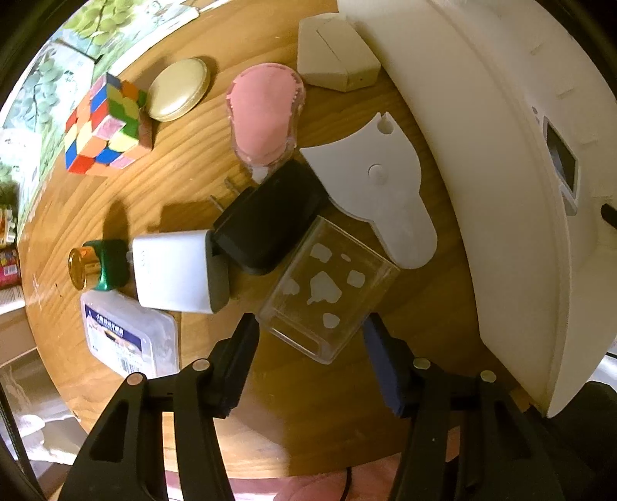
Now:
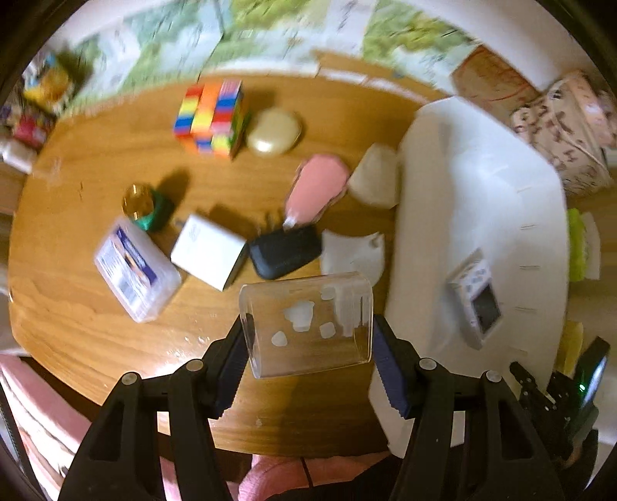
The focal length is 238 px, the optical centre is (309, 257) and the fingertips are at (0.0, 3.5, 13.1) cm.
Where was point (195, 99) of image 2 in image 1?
[74, 125]
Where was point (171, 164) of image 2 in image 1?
[103, 202]
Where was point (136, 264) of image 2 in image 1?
[117, 335]
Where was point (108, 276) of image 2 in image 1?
[108, 361]
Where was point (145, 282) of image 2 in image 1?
[134, 350]
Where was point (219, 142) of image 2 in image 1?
[119, 140]
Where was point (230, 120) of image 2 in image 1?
[108, 111]
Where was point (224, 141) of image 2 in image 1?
[123, 136]
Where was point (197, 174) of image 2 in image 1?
[128, 191]
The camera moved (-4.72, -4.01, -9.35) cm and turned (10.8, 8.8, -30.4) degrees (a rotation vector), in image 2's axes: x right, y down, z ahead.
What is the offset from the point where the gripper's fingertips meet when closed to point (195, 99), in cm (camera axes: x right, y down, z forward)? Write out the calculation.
Same point in image 1: (74, 125)
Lens distortion: too large to triangulate
Depth ≈ 16.6 cm
Right of the camera ≈ -10.5 cm
Down from the camera ≈ -14.7 cm
From the fingertips = (right, down, depth) - fingertips = (-10.5, -14.7, 16.6) - (0.0, 3.5, 13.1) = (-10.5, -18.2, 3.5) cm
Between the fingers? no
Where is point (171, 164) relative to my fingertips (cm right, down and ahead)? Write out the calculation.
Same point in image 1: (103, 202)
Lens distortion: too large to triangulate
Depth ≈ 21.4 cm
Right of the camera ≈ -15.1 cm
Down from the camera ≈ -10.2 cm
From the fingertips = (right, down, depth) - fingertips = (-15.1, -10.2, 21.4) - (0.0, 3.5, 13.1) = (-15.1, -13.7, 8.3) cm
Between the fingers? no
